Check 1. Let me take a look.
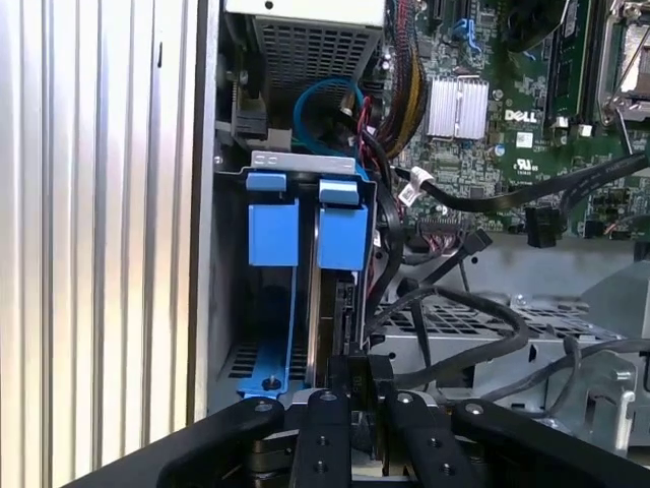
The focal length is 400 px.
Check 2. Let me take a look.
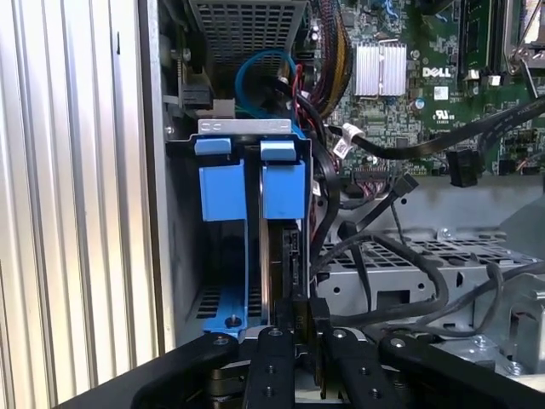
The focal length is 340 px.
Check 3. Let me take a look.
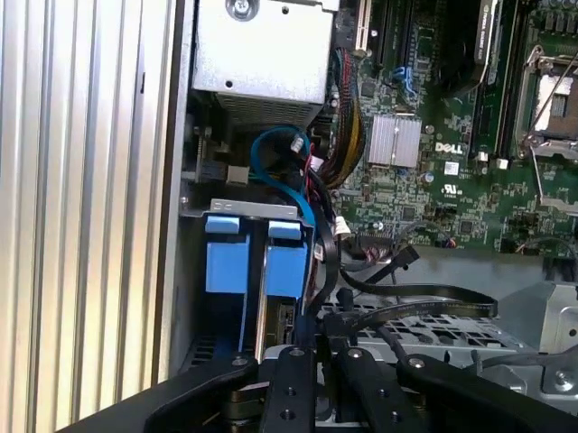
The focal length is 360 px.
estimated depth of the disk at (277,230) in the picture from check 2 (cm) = 17.3
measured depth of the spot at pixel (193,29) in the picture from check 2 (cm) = 17.4
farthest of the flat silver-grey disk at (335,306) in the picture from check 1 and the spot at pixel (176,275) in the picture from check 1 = spot at pixel (176,275) in the picture from check 1
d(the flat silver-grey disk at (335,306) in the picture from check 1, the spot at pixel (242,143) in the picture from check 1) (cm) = 9.0
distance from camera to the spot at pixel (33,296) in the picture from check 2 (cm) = 31.4
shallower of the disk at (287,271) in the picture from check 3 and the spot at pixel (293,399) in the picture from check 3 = spot at pixel (293,399) in the picture from check 3
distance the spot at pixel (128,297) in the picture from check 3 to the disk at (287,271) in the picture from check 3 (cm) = 21.7
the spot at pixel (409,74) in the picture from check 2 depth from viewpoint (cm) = 29.6
